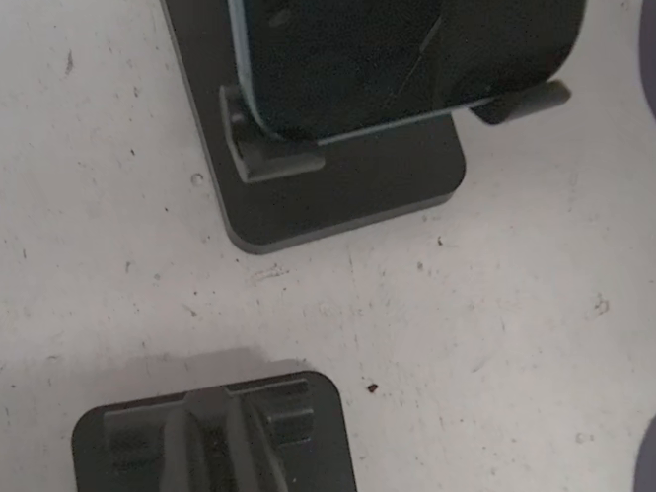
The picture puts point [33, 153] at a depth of 18.6 cm.
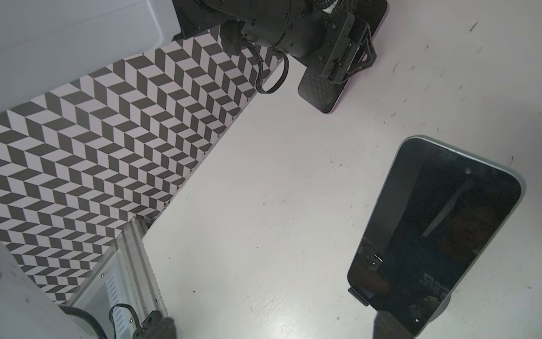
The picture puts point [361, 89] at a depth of 38.2 cm.
